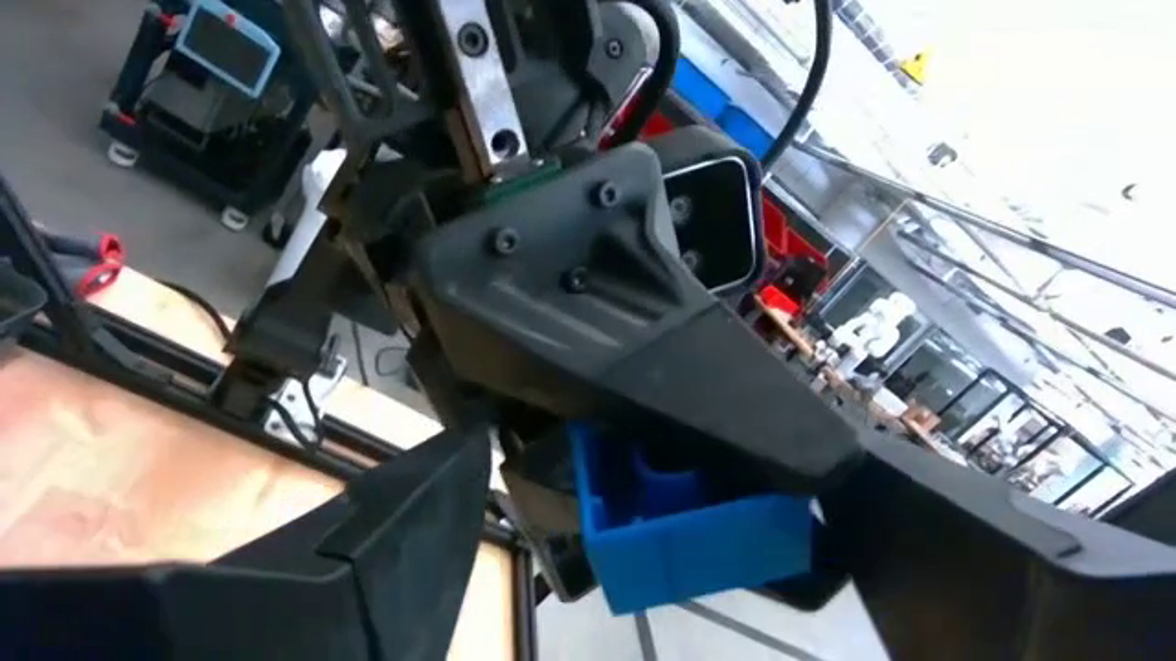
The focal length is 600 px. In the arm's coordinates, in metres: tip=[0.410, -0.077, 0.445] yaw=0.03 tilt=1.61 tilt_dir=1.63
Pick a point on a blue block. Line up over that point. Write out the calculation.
Blue block: at (684, 542)
Spot straight below the gripper: (649, 436)
Gap right in the image ~ 0.007 m
Gap up in the image ~ -0.021 m
Image right, in the arm's axes = (cos(yaw), sin(yaw)) = (cos(0.03), sin(0.03)) = (1.000, 0.030)
Image up, in the arm's axes = (-sin(yaw), cos(yaw)) = (-0.030, 1.000)
Move = gap right * image right + gap up * image up = 0.007 * (1.000, 0.030) + (-0.021) * (-0.030, 1.000) = (0.008, -0.021) m
New position = tip + move = (0.410, -0.077) + (0.008, -0.021) = (0.418, -0.098) m
Distance to move = sqrt(0.008**2 + (-0.021)**2) = 0.022 m
Lined up before the move (within 0.02 m)? 0.022 >= 0.02, so no
